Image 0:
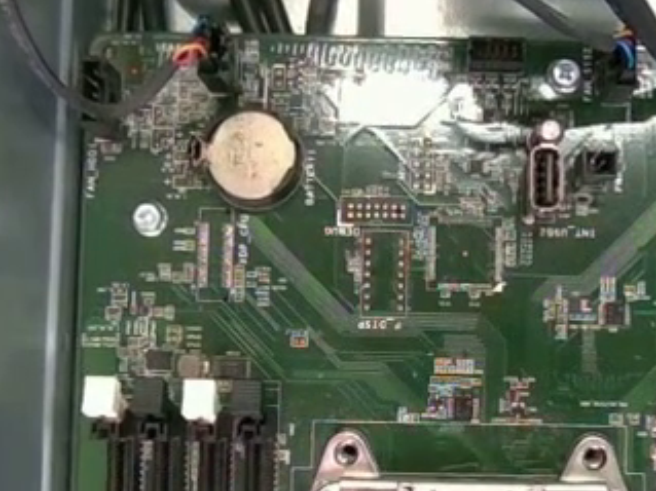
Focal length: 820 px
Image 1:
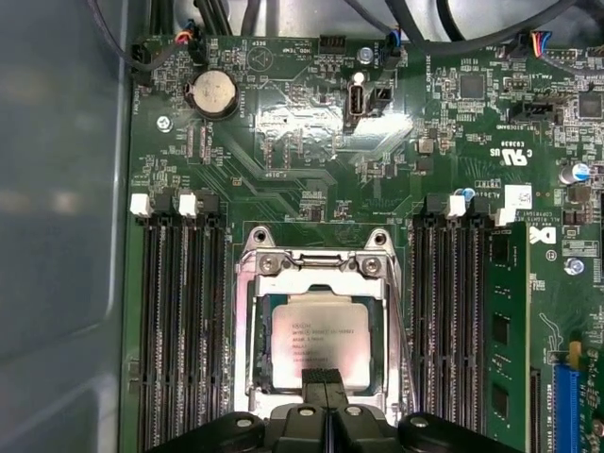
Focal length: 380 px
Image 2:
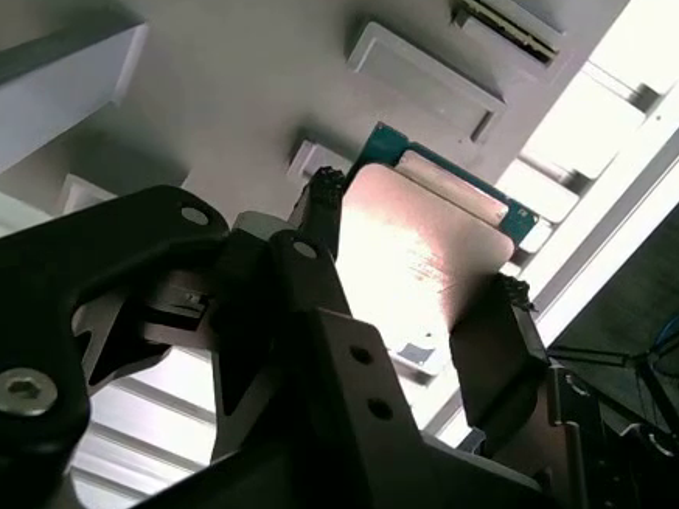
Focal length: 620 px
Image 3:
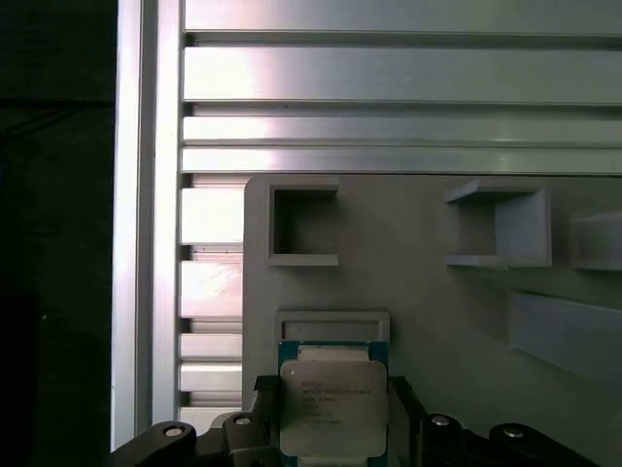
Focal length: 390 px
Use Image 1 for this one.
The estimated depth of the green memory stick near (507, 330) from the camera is 6.0 inches.
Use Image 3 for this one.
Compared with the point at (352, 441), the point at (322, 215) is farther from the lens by 2.3 inches.
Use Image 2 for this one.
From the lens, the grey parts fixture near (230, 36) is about 8.9 inches away.
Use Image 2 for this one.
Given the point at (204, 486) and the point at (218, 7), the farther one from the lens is the point at (218, 7).
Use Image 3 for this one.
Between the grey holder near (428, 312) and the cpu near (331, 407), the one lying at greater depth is the grey holder.
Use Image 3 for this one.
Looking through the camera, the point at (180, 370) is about 8.3 inches away.
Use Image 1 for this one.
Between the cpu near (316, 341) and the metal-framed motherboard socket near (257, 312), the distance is 1.2 inches.
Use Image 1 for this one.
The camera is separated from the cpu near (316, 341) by 6.5 inches.
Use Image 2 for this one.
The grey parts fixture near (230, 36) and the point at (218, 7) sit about 0.4 inches from each other.
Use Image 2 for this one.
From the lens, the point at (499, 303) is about 5.6 inches away.
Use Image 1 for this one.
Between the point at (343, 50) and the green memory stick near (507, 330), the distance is 5.7 inches.
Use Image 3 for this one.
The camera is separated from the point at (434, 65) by 8.5 inches.
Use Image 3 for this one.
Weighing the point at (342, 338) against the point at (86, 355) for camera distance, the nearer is the point at (342, 338).
